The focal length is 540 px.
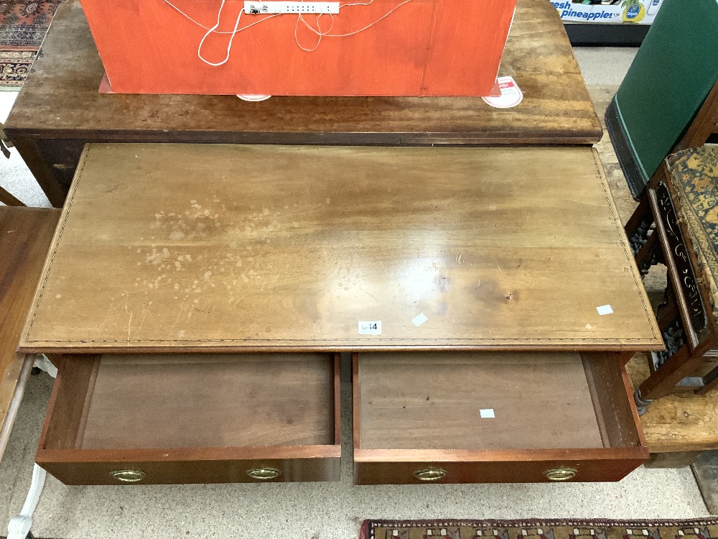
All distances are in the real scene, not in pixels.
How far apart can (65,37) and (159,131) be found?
0.46 meters

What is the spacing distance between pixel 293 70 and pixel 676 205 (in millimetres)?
975

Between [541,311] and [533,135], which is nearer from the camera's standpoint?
[541,311]

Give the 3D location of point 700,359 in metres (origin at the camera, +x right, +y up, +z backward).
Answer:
(0.74, -0.20, -1.17)

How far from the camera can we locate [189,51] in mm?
1247

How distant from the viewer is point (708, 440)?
1.33 metres

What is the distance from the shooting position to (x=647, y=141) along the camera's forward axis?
1788 mm

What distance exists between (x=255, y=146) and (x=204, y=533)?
0.94 m

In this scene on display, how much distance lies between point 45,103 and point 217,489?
40.7 inches

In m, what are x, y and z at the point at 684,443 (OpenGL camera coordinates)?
(0.80, -0.43, -1.32)

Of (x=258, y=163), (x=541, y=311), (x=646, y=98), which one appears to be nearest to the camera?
(x=541, y=311)

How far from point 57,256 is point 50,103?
1.43 ft

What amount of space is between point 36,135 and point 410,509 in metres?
1.27

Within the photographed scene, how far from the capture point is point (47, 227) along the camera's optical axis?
1.31m

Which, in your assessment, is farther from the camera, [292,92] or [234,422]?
[292,92]

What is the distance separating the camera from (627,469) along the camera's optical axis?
3.51 feet

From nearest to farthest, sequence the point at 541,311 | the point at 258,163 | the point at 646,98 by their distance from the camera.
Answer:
the point at 541,311, the point at 258,163, the point at 646,98

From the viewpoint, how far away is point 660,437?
1.33 m

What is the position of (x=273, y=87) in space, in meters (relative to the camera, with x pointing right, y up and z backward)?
(-0.21, 0.45, -1.33)

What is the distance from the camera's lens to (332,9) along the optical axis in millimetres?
1171

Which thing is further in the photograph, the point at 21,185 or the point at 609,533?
the point at 21,185

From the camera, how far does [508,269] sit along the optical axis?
3.71 ft

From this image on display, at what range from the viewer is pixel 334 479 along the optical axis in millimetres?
1121
